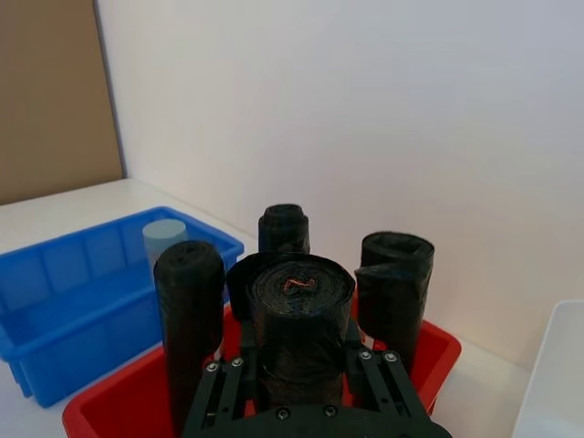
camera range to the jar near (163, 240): 40.4 centimetres.
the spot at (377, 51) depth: 35.6 centimetres.
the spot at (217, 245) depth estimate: 44.5 centimetres.
